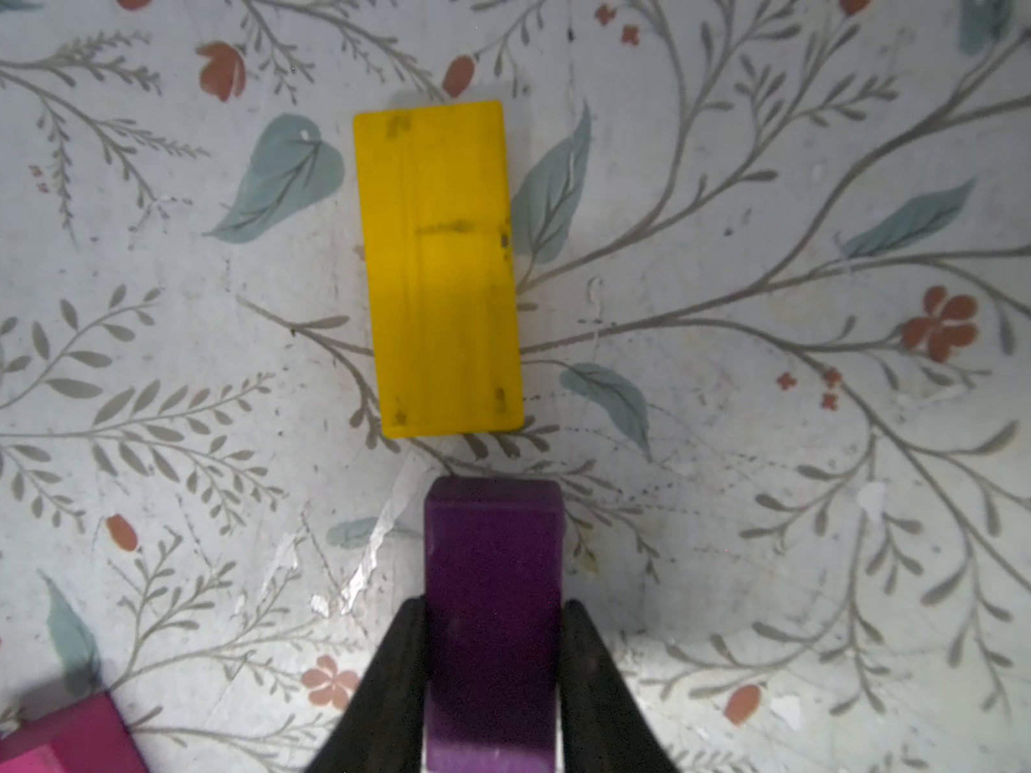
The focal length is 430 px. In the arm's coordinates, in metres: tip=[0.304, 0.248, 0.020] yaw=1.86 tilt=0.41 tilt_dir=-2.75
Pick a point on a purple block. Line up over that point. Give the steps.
Purple block: pixel (493, 527)
Spot straight below the gripper: (500, 626)
Gap right in the image ≈ -0.002 m
Gap up in the image ≈ 0.022 m
Image right, in the arm's axes = (cos(yaw), sin(yaw)) = (cos(1.86), sin(1.86)) = (-0.285, 0.958)
Image up, in the arm's axes = (-sin(yaw), cos(yaw)) = (-0.958, -0.285)
Move = gap right * image right + gap up * image up = -0.002 * (-0.285, 0.958) + 0.022 * (-0.958, -0.285) = (-0.021, -0.008) m
Goal = tip + move = (0.304, 0.248) + (-0.021, -0.008) = (0.283, 0.240) m
Length of the move = sqrt((-0.021)^2 + (-0.008)^2) = 0.022 m
Lined up before the move (within 0.02 m)? 0.022 >= 0.02, so no
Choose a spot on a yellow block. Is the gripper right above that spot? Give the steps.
Yellow block: pixel (433, 183)
Spot straight below the gripper: (500, 626)
Gap right in the image ≈ -0.013 m
Gap up in the image ≈ 0.085 m
Image right, in the arm's axes = (cos(yaw), sin(yaw)) = (cos(1.86), sin(1.86)) = (-0.285, 0.958)
Image up, in the arm's axes = (-sin(yaw), cos(yaw)) = (-0.958, -0.285)
Move = gap right * image right + gap up * image up = -0.013 * (-0.285, 0.958) + 0.085 * (-0.958, -0.285) = (-0.078, -0.037) m
Goal = tip + move = (0.304, 0.248) + (-0.078, -0.037) = (0.226, 0.211) m
Length of the move = sqrt((-0.078)^2 + (-0.037)^2) = 0.086 m
Lined up (within 0.02 m)? 0.086 >= 0.02, so no
